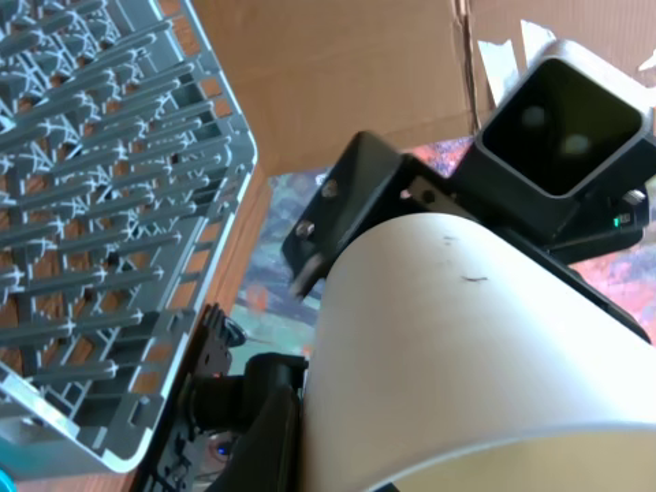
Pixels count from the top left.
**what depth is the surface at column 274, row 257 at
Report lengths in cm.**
109

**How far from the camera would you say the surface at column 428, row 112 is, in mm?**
834

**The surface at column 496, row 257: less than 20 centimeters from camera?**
yes

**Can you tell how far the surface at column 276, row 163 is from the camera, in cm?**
92

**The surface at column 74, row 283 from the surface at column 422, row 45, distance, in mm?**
662

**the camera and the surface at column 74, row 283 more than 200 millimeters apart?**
yes

